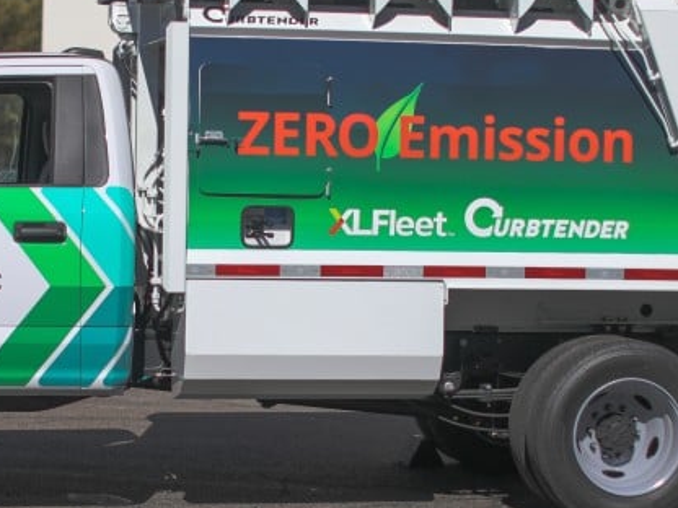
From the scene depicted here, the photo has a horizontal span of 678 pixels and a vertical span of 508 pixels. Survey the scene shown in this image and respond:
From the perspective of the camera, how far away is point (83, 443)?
385 inches

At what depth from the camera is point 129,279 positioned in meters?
7.35

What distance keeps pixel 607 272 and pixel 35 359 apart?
9.15ft

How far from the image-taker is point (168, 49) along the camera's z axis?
7.26 meters

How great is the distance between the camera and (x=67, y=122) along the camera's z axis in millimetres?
7383

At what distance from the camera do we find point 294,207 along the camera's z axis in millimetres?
7348

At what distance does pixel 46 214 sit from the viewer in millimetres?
7231

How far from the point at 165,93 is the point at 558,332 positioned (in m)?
2.34

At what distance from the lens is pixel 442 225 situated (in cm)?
755

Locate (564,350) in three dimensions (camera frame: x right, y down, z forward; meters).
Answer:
(1.10, 0.47, 7.79)

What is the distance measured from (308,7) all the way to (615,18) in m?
1.55

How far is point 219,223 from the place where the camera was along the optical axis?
7.29 meters

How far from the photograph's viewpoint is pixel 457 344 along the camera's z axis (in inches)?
314

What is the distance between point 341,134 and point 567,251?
1.26 m

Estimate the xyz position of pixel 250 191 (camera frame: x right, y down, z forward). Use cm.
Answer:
(-42, -29, 731)

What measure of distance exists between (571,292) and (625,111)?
3.03ft

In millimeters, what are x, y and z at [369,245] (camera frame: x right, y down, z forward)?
(142, -43, 7459)

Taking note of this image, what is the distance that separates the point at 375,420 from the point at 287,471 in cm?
235
